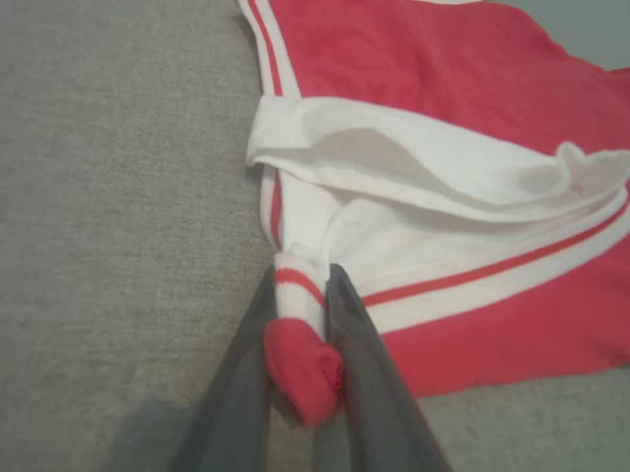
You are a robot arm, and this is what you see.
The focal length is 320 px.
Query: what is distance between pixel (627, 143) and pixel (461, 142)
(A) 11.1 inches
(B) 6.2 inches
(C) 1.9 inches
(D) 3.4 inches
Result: B
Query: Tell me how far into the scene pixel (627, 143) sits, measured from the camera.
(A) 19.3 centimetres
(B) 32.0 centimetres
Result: A
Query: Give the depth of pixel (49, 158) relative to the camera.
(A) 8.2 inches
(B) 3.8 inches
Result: B
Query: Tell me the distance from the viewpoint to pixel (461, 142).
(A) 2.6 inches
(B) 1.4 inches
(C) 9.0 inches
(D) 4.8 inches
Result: D
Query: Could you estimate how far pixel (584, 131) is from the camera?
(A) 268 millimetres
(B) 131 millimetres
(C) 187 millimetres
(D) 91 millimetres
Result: C
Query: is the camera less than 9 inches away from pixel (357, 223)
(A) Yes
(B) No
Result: A
